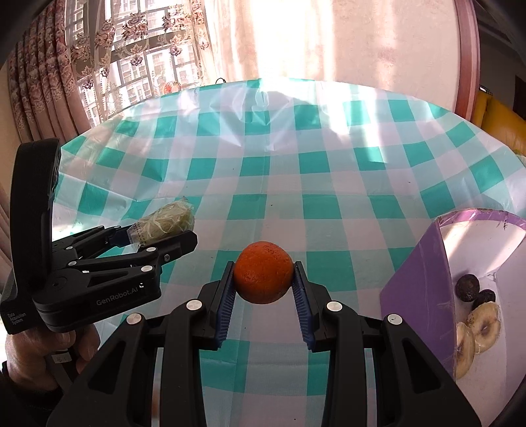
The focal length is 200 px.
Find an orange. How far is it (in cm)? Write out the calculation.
Position in the image: (263, 269)
Edge pixels: (234, 268), (292, 277)
Size in pixels = sqrt((292 - 234)**2 + (277 - 268)**2) = 59 px
Physical size ~ 3.2 cm
Distance = focal length * physical size / size in pixels = 200 * 3.2 / 59 = 10.8 cm
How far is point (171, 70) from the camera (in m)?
0.890
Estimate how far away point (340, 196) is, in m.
0.309
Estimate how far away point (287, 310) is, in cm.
19.2
